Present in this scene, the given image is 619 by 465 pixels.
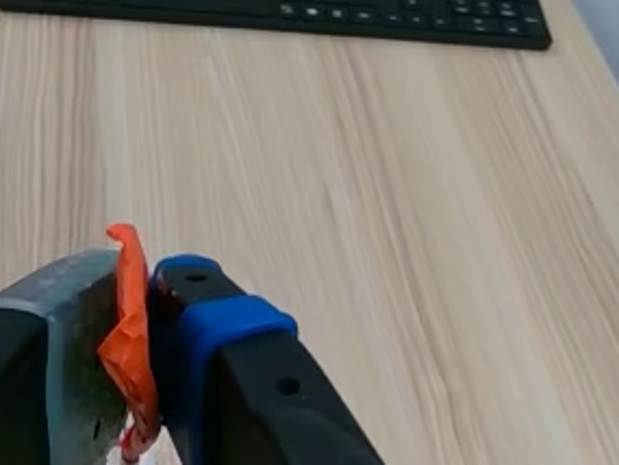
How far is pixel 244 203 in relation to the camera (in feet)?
1.72

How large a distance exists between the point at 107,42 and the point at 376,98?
0.628 ft

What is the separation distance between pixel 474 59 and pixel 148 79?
24.9 cm

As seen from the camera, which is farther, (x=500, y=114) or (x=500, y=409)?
(x=500, y=114)

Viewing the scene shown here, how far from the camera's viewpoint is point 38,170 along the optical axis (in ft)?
1.65

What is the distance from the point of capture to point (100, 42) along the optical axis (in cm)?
58.1

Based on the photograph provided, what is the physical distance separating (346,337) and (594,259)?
0.606 ft

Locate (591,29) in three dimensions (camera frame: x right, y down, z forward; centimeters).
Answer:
(25.1, -18.2, 79.6)

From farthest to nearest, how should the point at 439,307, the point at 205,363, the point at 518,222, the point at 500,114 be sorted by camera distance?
the point at 500,114 → the point at 518,222 → the point at 439,307 → the point at 205,363

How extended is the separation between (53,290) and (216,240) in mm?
395

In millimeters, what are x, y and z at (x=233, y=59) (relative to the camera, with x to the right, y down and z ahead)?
(-54, -121, 600)

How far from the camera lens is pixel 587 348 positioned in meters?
0.52

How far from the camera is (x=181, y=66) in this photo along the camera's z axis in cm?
58.5

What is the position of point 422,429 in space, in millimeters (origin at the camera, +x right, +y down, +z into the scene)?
(60, 105, 459)

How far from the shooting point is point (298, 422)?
0.269 feet

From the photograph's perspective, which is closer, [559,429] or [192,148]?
[559,429]

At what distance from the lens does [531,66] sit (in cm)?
66.9

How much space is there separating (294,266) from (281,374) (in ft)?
1.35

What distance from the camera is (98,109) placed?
1.784 feet

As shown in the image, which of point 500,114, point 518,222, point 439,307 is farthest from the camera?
point 500,114

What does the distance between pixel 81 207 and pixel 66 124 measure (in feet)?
0.22

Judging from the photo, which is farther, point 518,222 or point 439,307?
point 518,222

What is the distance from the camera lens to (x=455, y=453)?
1.492ft
